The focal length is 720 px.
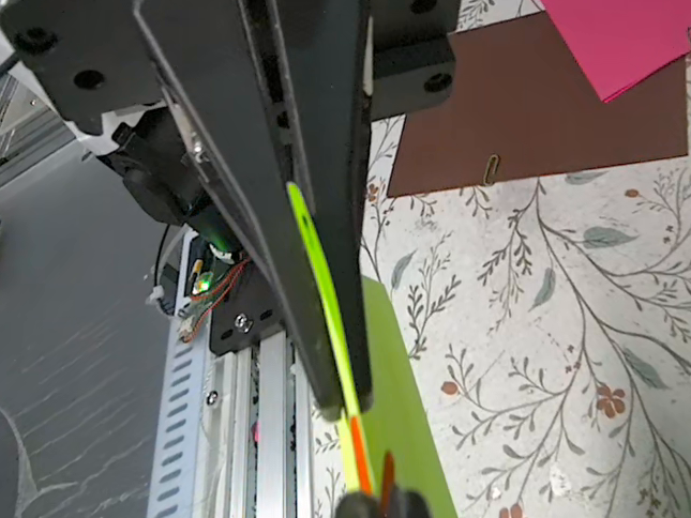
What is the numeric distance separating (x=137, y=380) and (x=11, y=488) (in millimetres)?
125

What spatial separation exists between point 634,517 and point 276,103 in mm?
278

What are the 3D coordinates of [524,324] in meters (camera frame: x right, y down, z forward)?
(0.101, 0.032, 0.410)

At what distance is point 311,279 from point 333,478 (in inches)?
12.85

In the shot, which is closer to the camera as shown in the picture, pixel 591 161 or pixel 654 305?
pixel 654 305

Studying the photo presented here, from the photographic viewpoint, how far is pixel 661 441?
0.341 metres

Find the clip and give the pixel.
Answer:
[359, 455]

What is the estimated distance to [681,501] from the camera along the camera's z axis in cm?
32.5

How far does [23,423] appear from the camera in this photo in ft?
2.105

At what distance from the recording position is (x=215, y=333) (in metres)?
0.547

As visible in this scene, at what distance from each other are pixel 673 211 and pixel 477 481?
170 mm

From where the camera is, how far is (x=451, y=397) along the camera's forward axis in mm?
417

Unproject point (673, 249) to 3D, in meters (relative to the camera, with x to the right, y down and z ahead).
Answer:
(0.175, -0.006, 0.377)

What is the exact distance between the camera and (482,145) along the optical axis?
0.493 m

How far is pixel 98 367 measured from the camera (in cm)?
62.2

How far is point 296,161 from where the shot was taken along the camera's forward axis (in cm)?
13.3

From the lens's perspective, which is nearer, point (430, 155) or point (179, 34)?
point (179, 34)
